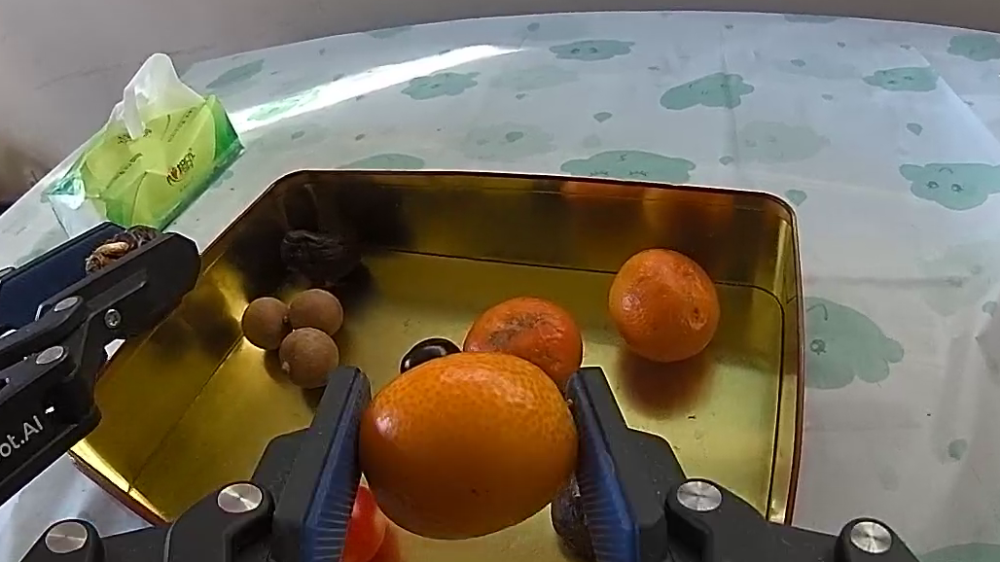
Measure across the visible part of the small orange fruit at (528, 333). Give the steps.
True span ≈ 3.8 cm
Opposite edges: (480, 315), (582, 354)
Span in the image = √((582 - 480)² + (354 - 315)²) = 109 px
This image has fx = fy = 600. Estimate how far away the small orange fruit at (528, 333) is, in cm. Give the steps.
Depth = focal length × true span / span in the image = 600 × 3.8 / 109 = 20.9 cm
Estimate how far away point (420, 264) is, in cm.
29.0
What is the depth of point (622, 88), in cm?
39.7
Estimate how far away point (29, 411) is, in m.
0.092
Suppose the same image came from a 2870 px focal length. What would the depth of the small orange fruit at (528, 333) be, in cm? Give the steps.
Depth = focal length × true span / span in the image = 2870 × 3.8 / 109 = 100.1 cm
